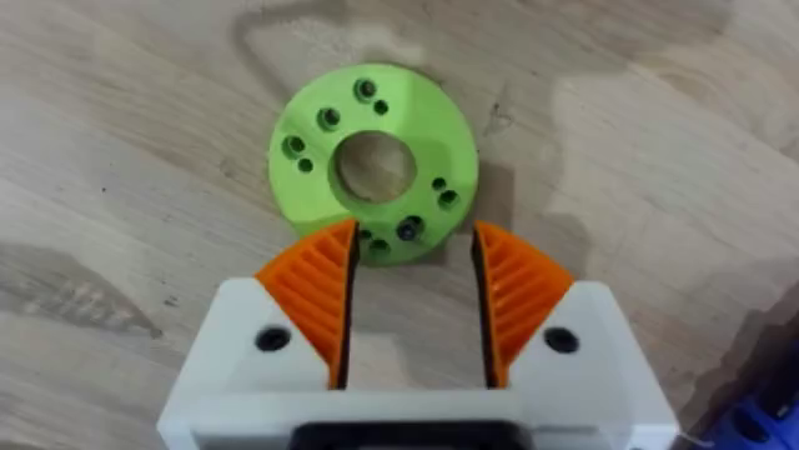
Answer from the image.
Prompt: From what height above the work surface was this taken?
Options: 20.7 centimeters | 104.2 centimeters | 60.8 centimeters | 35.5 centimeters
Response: 20.7 centimeters

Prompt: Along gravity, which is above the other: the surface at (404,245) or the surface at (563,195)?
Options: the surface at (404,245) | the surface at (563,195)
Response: the surface at (404,245)

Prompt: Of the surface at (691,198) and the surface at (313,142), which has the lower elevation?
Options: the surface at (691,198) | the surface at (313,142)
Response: the surface at (691,198)

